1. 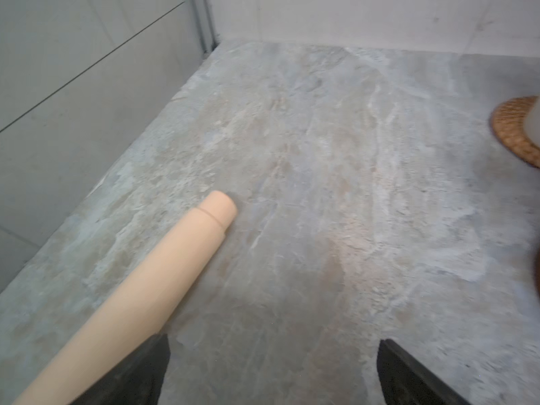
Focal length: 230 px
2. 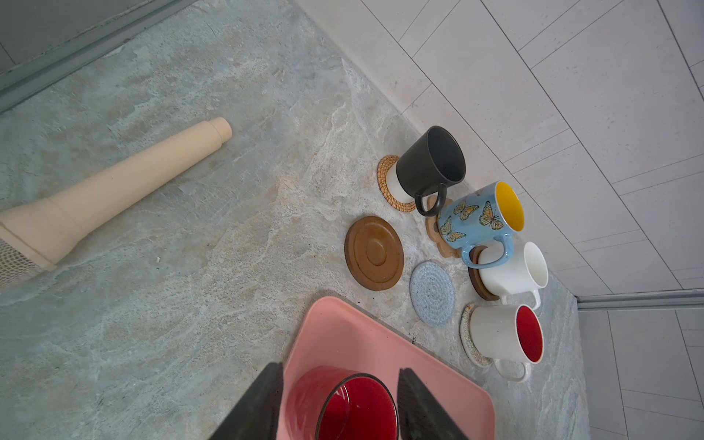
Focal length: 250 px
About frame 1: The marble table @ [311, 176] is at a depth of 8.0 inches.
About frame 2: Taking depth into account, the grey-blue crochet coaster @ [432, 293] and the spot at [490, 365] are 7.5 inches apart.
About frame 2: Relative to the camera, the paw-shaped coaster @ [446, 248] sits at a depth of 18.9 inches.
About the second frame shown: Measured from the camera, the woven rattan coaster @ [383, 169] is 17.7 inches away.
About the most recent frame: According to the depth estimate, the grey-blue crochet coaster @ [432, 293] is 16.8 inches from the camera.
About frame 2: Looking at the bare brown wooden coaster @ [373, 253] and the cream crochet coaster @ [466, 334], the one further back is the cream crochet coaster.
